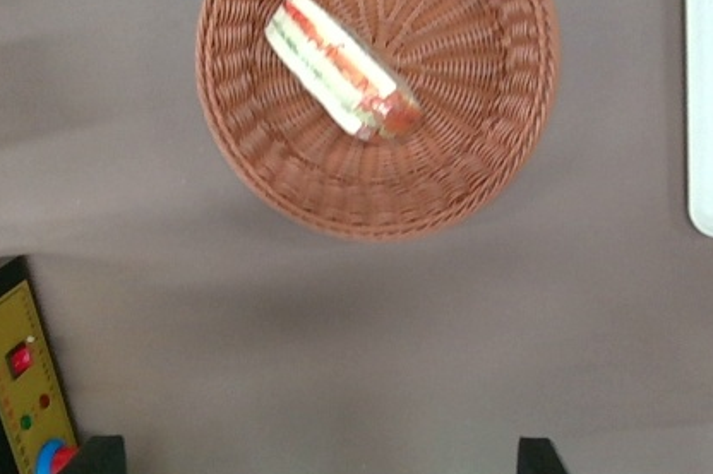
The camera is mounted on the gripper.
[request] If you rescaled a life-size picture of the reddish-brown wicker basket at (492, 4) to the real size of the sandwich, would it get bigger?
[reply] No.
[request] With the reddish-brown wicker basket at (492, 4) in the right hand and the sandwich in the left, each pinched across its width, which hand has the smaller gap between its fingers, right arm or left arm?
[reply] Left arm.
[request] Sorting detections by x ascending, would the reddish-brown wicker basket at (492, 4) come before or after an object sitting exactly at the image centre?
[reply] After.
